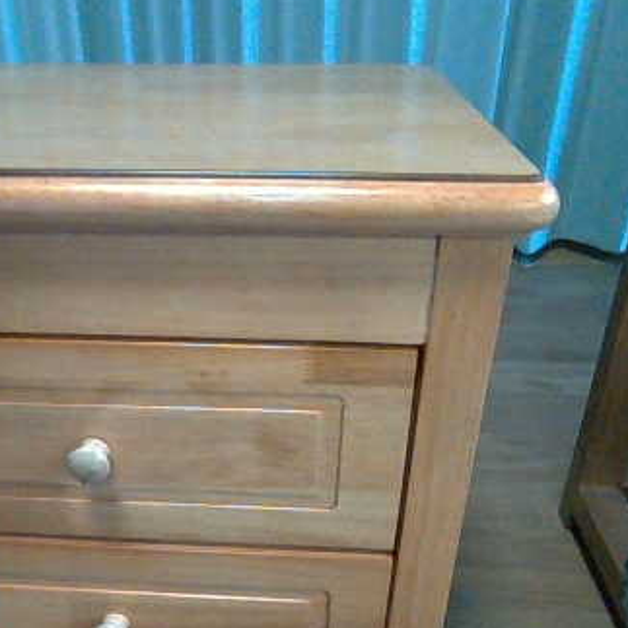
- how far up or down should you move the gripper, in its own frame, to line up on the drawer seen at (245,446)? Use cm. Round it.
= 18 down
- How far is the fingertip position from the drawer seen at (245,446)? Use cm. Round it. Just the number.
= 36
